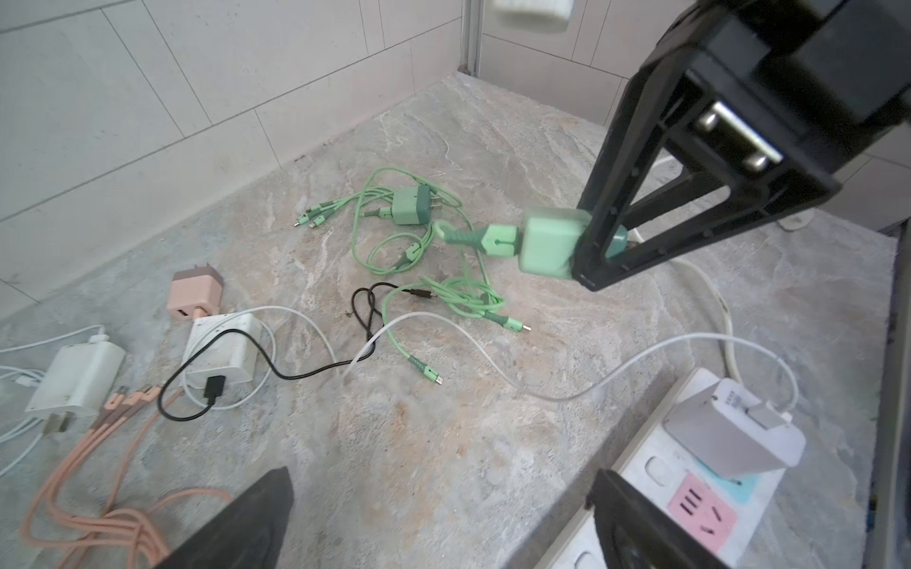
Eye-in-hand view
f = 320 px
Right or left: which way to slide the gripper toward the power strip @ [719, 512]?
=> Right
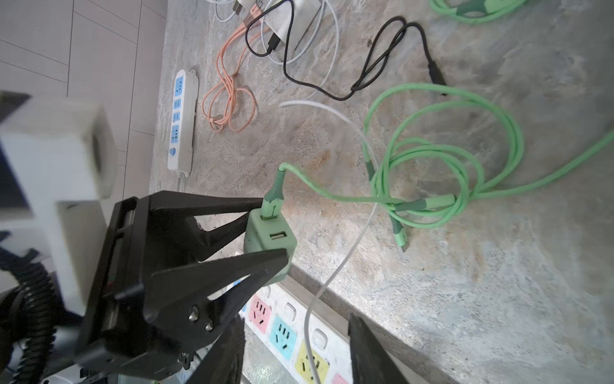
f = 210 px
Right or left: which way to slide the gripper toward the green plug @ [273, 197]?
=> Left
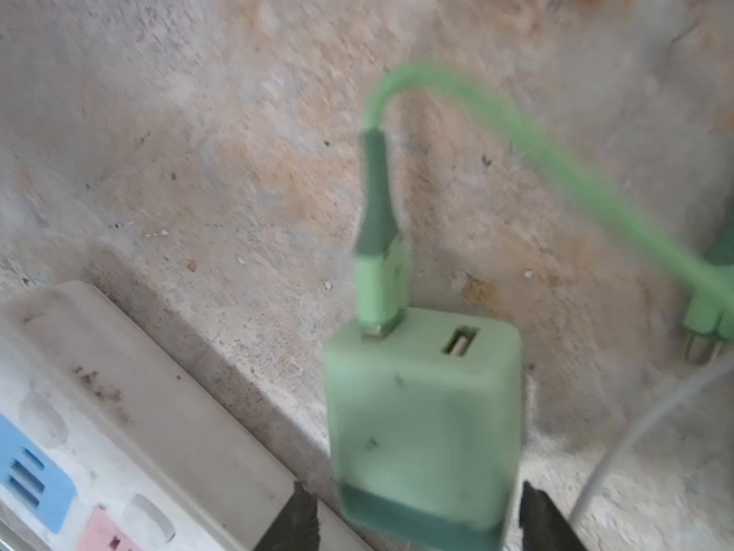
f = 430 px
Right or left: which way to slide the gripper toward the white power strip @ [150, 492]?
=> Left
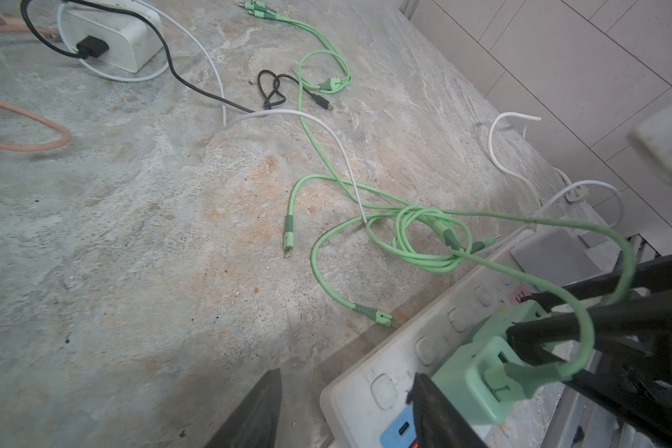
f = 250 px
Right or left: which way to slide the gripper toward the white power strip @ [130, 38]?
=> Left
